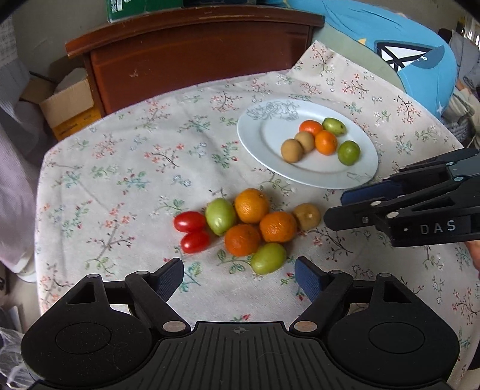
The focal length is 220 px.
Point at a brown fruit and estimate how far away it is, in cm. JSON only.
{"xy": [307, 216], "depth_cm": 19.8}
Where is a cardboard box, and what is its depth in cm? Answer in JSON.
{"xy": [69, 105], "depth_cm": 33.8}
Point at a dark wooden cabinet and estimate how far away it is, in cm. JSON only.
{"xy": [195, 57], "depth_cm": 31.9}
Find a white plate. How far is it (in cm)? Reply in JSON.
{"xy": [312, 174], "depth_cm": 24.9}
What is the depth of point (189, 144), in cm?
28.1
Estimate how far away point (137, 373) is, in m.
0.037
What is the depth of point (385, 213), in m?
0.123
